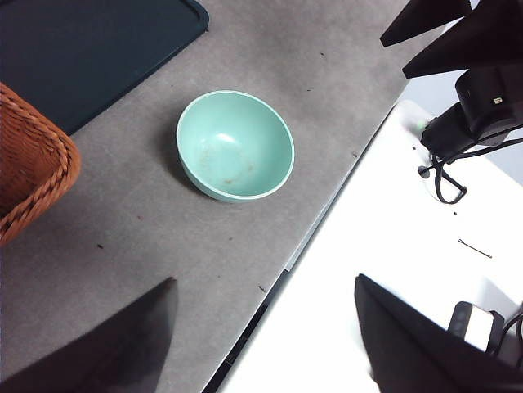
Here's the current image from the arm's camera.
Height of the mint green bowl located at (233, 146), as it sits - 5.2 centimeters
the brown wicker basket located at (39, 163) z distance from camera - 31.3 centimeters
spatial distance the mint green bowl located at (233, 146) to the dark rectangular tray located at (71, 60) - 19.1 centimeters
